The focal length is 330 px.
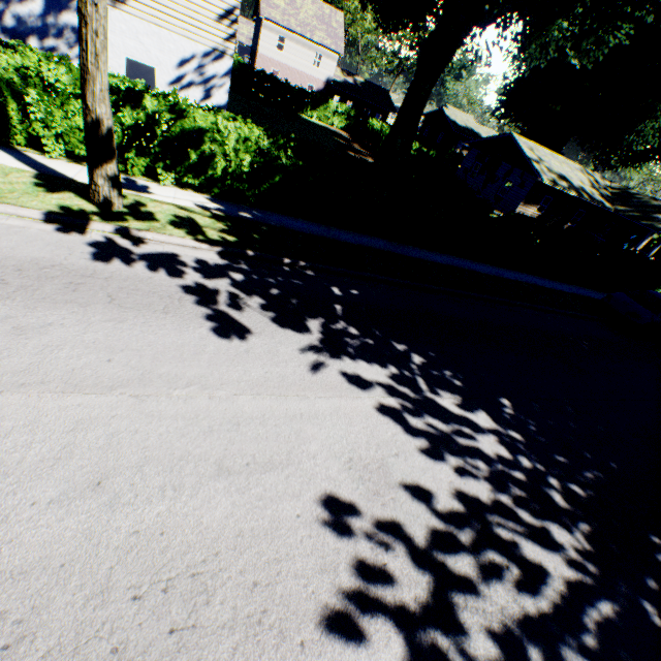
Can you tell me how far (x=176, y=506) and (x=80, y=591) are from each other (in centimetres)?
94

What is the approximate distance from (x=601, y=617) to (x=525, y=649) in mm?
1445

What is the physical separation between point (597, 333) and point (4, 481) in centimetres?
1707

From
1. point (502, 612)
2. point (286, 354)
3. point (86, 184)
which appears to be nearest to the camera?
point (502, 612)

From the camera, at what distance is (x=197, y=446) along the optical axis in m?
4.17

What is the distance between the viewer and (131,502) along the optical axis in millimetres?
3479

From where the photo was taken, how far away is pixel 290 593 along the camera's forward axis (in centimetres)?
335

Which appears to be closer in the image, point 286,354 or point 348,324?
point 286,354

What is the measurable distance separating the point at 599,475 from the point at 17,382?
31.4 ft

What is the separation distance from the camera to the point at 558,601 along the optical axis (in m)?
4.20

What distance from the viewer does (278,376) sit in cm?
555

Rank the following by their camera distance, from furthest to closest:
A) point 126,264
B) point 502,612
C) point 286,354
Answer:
point 126,264, point 286,354, point 502,612

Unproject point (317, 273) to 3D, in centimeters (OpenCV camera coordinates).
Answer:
(-35, -155, 895)

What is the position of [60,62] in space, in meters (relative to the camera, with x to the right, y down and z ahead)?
(-6.68, -6.63, 8.17)

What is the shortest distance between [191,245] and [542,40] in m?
29.9

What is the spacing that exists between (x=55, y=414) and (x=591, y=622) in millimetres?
7039

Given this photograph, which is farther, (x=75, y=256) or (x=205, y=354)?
(x=75, y=256)

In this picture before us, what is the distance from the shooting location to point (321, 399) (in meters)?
5.48

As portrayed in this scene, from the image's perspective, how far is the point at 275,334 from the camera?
637 centimetres

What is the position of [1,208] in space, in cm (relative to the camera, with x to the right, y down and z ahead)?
(-630, -234, 633)

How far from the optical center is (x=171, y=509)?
3.55 metres

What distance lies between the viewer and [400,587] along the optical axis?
374 centimetres
